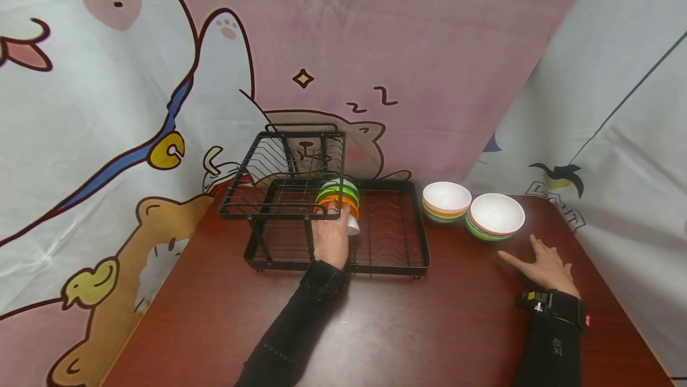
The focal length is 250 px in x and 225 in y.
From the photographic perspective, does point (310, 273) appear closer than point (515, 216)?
Yes

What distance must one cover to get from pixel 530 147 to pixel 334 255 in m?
0.555

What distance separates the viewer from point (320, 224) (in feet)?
1.719

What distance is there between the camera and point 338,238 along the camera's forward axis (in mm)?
496

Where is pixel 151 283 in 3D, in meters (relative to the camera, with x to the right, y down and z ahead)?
(-0.455, 0.232, 0.584)

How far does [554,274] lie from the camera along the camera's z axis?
493mm

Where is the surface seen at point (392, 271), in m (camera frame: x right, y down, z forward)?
(0.105, 0.188, 0.550)

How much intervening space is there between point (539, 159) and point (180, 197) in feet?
2.968

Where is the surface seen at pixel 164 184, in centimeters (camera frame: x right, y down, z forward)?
(-40.3, -2.6, 55.6)

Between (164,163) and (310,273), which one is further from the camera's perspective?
(164,163)

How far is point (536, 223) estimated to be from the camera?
69.4 centimetres

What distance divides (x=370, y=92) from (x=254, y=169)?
473 millimetres

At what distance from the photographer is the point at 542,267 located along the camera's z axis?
1.696 ft

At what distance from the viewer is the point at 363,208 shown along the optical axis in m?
0.716

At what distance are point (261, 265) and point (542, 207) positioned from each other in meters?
0.789

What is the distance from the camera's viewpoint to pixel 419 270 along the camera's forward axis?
1.818 ft

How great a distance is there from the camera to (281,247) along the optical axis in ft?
2.120

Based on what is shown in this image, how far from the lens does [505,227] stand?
571 mm

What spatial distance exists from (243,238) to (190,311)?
0.210 metres

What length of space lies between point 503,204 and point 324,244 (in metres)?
0.424
